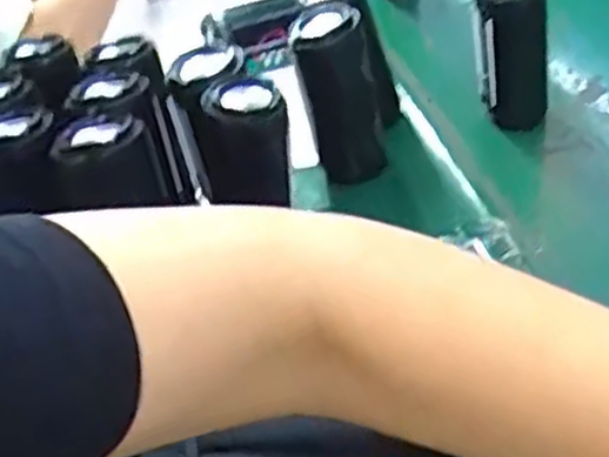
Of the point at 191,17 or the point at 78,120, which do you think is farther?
the point at 191,17

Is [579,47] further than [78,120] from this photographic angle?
Yes

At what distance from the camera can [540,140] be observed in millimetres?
775

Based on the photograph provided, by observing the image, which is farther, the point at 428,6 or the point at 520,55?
the point at 428,6

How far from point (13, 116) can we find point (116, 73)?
8.6 cm

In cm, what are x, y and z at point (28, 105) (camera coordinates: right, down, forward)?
(-19.2, -8.7, 60.3)

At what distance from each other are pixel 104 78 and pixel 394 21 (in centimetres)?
55.7

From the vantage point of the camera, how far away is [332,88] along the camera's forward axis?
26.21 inches

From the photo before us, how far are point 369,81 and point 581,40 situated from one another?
14.05 inches

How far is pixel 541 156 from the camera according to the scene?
78.4 centimetres

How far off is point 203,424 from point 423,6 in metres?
0.803

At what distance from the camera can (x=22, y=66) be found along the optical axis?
642 millimetres

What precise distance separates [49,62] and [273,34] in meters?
0.292

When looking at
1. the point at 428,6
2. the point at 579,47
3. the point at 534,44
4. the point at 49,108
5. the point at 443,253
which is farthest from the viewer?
the point at 428,6

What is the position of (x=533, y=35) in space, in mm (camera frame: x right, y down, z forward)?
(197, -166, 711)

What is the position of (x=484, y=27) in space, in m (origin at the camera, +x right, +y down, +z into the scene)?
(0.156, -0.173, 0.714)

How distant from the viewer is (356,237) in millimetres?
289

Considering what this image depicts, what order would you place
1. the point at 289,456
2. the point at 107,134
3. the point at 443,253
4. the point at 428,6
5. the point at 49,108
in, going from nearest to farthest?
the point at 443,253
the point at 289,456
the point at 107,134
the point at 49,108
the point at 428,6

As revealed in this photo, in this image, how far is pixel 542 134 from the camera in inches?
30.44

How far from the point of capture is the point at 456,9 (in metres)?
0.990

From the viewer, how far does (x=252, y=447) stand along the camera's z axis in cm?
40.9

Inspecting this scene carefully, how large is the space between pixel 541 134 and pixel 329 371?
559 mm

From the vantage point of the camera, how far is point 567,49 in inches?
34.61
